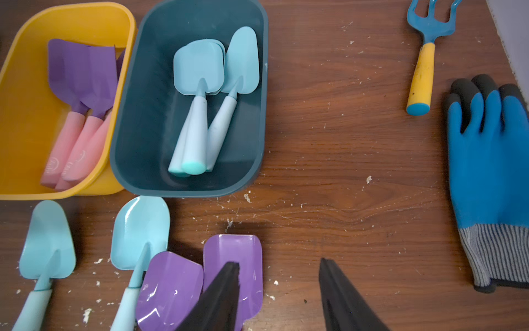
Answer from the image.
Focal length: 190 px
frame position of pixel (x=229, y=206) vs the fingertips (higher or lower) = higher
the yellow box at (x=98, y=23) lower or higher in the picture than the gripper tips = higher
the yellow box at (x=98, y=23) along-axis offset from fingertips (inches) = 10.1
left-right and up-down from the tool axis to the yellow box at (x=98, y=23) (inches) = left: 10.0 and up: 5.5
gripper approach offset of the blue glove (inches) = 6.8
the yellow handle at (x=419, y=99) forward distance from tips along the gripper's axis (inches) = 7.8
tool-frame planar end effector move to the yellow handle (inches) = right: 7.5 and up: 2.0
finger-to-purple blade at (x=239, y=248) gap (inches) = 5.4
